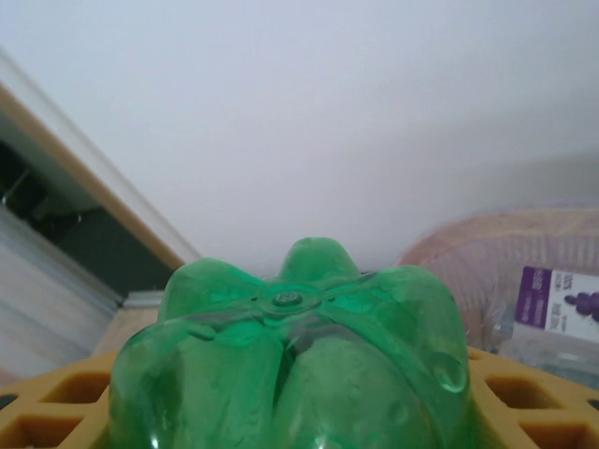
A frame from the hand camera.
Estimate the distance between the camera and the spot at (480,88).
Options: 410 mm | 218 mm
410 mm
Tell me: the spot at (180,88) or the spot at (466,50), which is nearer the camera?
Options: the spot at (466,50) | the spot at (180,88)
the spot at (466,50)
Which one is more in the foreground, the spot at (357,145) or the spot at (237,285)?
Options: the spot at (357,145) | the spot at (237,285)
the spot at (237,285)
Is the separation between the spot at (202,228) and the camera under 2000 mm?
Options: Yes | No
Yes
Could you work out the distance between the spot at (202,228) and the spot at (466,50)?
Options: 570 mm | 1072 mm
570 mm
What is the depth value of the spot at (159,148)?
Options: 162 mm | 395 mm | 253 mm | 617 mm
617 mm
